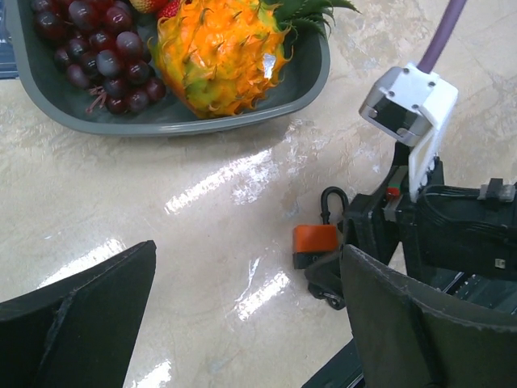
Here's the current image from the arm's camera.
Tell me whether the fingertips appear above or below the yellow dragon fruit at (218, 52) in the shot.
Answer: Below.
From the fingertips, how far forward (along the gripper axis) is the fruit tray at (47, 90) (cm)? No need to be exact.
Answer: 14 cm.
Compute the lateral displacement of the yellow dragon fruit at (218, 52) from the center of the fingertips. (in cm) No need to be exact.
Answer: 2 cm to the left.
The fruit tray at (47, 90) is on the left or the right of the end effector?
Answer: Left.
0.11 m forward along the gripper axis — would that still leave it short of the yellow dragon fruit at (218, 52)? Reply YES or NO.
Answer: YES.
